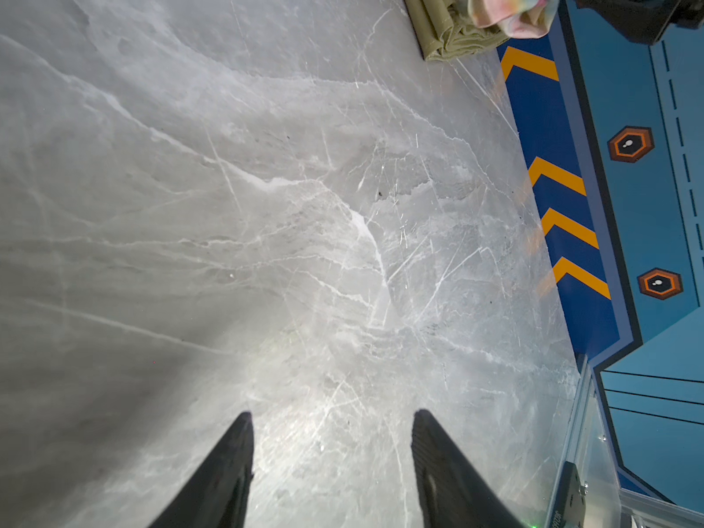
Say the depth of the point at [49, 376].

0.088 m.

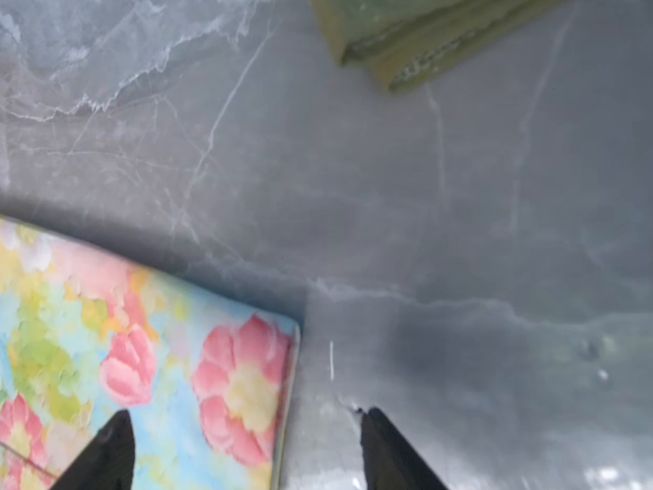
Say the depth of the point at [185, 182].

0.131 m.

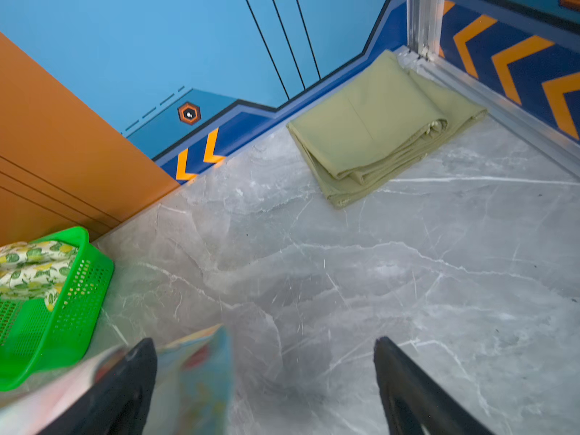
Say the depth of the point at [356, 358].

0.287 m.

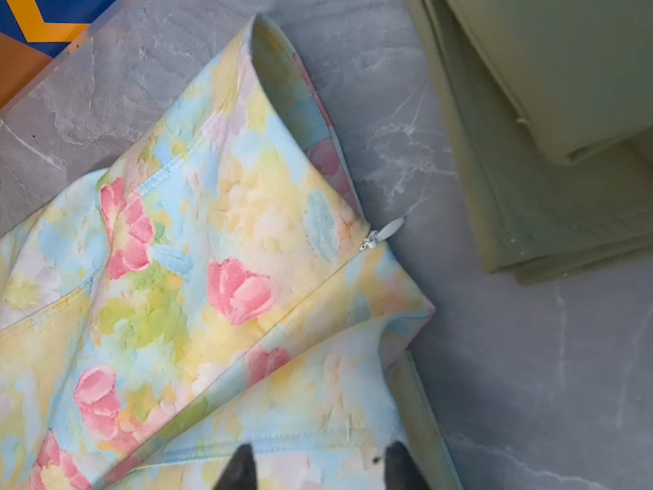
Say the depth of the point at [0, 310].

0.259 m.

